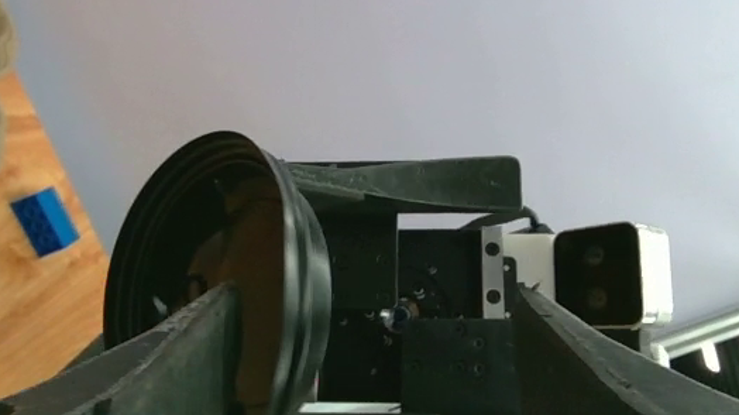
What is the real-world size of the blue brick seen at x=40, y=212 at its longest? 6.1 cm
Guess how far the blue brick seen at x=40, y=212 is from the lens. 62.5 cm
